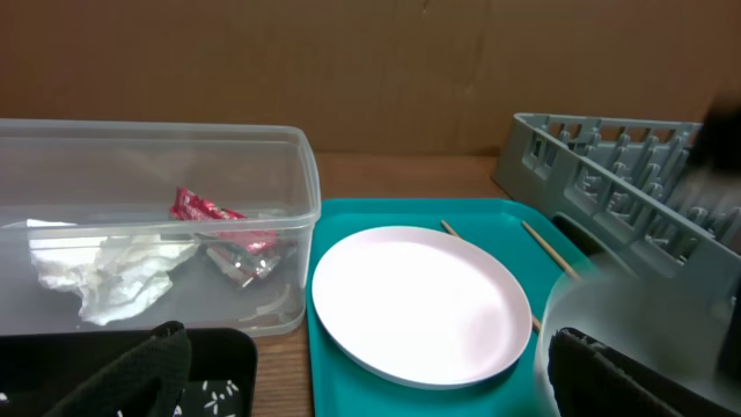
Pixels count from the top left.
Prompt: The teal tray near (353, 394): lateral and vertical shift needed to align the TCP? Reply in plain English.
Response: Pointing the fingers straight at the teal tray near (353, 394) calls for a shift of 1.2 centimeters to the left and 15.4 centimeters down.

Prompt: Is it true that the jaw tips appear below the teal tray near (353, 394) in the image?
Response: No.

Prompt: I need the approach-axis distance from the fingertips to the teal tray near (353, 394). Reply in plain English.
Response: Depth-wise, along the approach, the teal tray near (353, 394) lies in front of the fingers by 10.3 centimeters.

